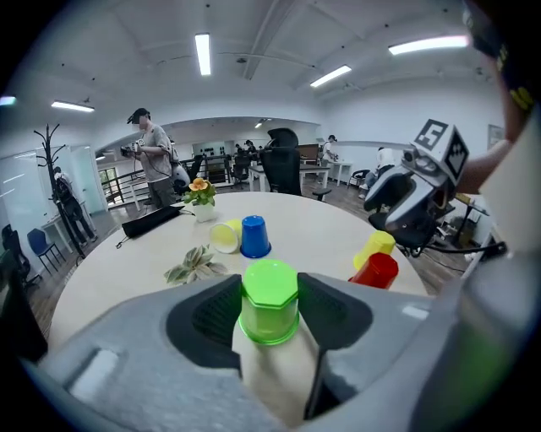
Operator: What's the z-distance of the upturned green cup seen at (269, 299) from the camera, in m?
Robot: Estimated at 0.099 metres.
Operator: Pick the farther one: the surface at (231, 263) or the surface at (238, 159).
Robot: The farther one is the surface at (238, 159).
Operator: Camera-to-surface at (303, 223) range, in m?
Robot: Depth: 0.405 metres.
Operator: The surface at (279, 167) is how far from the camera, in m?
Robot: Its depth is about 1.043 metres.
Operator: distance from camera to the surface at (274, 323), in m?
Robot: About 0.104 metres from the camera.
